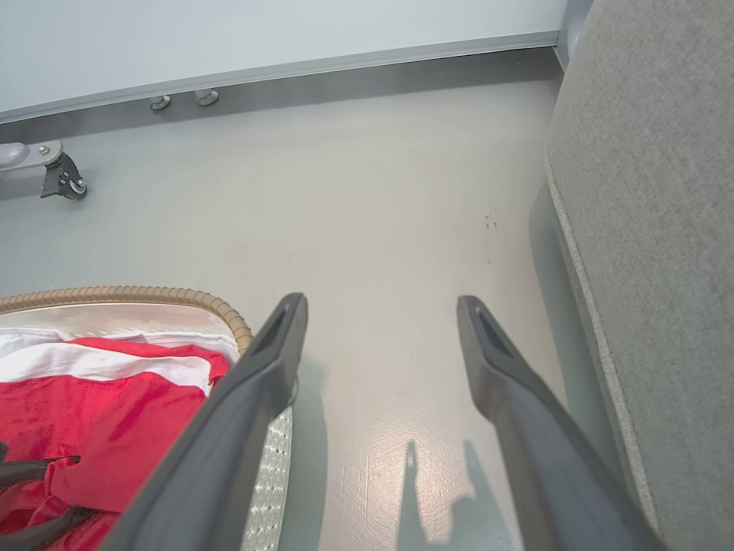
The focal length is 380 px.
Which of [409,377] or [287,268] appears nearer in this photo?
[409,377]

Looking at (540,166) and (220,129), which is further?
(220,129)

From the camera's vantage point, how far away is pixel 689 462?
0.517 feet

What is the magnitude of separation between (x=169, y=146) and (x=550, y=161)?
1.862ft

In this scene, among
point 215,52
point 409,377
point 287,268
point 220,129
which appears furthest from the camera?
point 220,129

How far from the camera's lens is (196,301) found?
0.854 feet

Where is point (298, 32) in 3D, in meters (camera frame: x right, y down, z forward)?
(-0.090, -0.320, 0.488)

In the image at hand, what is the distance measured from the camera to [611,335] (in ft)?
0.742

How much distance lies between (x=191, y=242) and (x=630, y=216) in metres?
0.472

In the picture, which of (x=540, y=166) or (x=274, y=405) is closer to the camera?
(x=274, y=405)

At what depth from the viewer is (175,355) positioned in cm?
31.3

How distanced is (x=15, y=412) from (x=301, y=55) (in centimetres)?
50.9

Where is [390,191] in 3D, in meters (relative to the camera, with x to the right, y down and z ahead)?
(0.031, -0.108, 0.482)

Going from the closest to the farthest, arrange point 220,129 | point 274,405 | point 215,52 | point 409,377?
point 274,405 < point 409,377 < point 215,52 < point 220,129

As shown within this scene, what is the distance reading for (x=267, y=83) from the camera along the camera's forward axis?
651 mm

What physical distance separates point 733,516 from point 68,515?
383mm

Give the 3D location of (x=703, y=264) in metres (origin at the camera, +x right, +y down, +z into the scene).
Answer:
(0.135, -0.004, 0.146)

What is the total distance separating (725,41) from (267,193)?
0.468m

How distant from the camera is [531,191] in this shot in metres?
0.450

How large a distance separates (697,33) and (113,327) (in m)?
0.405

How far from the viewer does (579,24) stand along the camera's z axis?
0.448m

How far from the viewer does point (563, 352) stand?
0.351 meters

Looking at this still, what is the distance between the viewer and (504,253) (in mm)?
413
